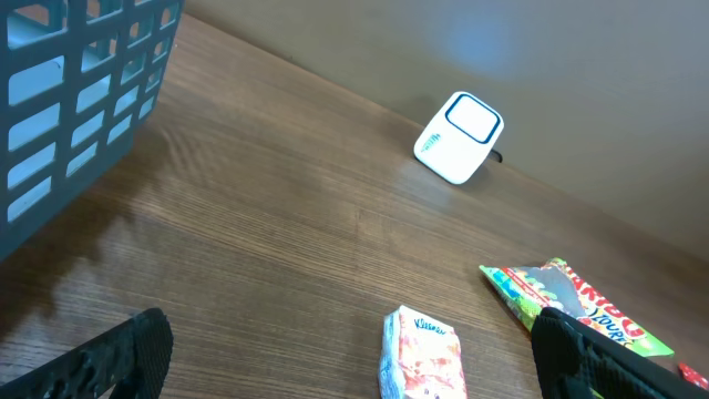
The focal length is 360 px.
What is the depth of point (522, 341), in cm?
33.9
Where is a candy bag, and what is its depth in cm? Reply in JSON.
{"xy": [419, 364], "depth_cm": 23.7}
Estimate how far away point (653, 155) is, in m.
0.64
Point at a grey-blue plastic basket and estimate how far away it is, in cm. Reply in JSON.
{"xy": [62, 38], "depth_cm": 13.3}
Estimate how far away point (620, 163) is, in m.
0.65
